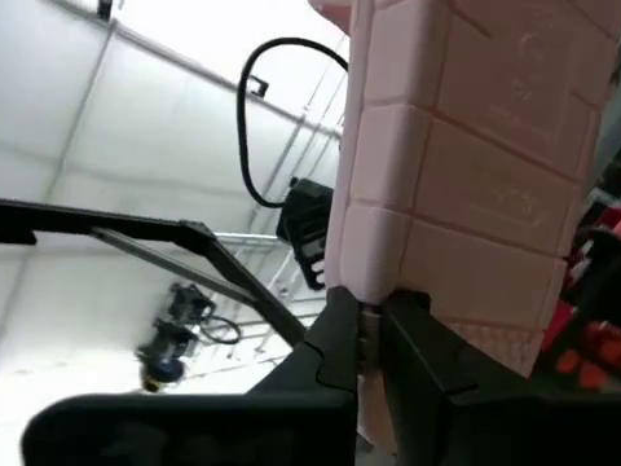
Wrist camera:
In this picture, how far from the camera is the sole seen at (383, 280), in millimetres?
104

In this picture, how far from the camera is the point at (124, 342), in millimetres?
2766

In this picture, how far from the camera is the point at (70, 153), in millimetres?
1919

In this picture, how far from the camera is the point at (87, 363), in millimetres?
2657

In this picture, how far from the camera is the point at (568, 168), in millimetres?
126

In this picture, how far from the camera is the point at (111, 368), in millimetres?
2813

